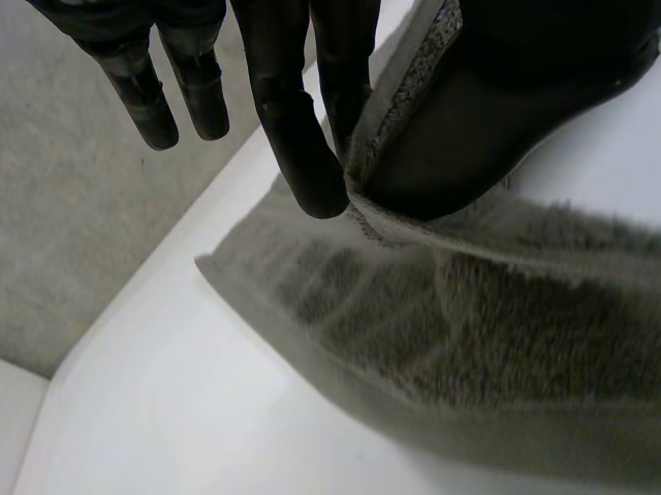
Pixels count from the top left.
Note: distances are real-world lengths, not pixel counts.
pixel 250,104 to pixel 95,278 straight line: 38 centimetres.
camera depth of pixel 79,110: 58 centimetres.
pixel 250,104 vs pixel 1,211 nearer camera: Pixel 1,211.
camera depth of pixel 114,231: 63 centimetres.
